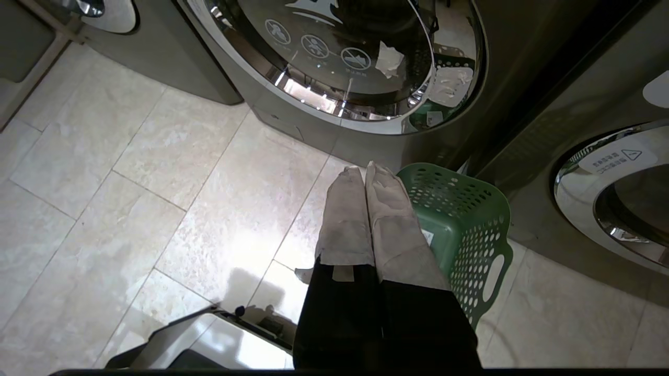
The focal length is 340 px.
Query: I need to know: is point (245, 286) over 200cm from the camera?
Result: no
Query: From the viewpoint of this shot, is point (636, 100) under 60cm away?
Result: yes
Query: Work out whether point (542, 362) or point (401, 135) is the more distant one. Tell me briefly.
Result: Point (542, 362) sits farther back.
Query: quick q: point (614, 280) under 37cm from the cam?
Result: no
Query: What is the Euclidean distance between point (614, 280) and point (613, 168)? Roughly is fine. Tell me briefly.
Result: I'd say 64cm.
Query: Range to point (613, 168)? Roughly is fine. Tell me briefly.
Result: It's about 47cm away.
